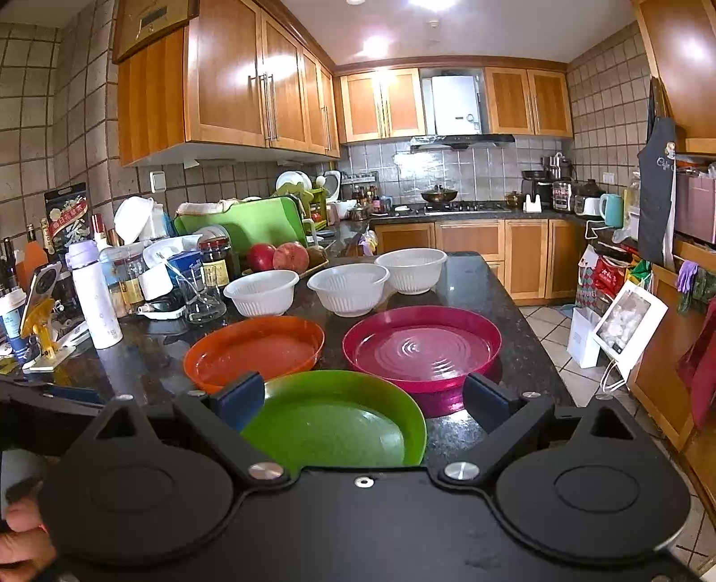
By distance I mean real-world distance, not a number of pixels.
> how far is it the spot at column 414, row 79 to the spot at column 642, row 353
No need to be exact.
~9 ft
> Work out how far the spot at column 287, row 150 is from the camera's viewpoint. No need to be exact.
~5 ft
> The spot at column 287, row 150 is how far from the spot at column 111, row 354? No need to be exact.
~5 ft
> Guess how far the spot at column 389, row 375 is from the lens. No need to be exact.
~1 ft
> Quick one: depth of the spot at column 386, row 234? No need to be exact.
~9 ft
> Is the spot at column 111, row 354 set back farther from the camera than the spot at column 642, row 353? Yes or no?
no
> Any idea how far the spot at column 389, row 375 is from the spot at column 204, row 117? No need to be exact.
~3 ft
